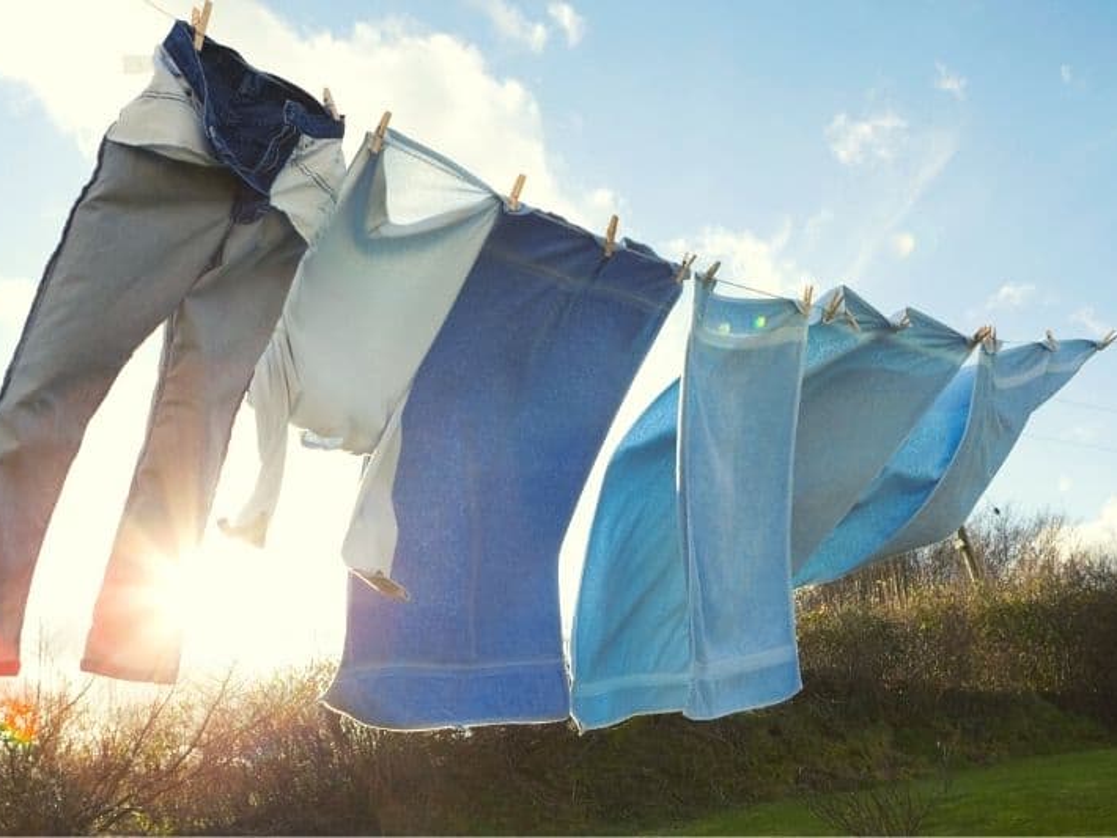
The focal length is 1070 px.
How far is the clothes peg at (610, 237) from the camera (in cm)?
324.2
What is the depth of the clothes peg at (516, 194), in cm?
304.1
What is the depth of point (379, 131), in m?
2.862
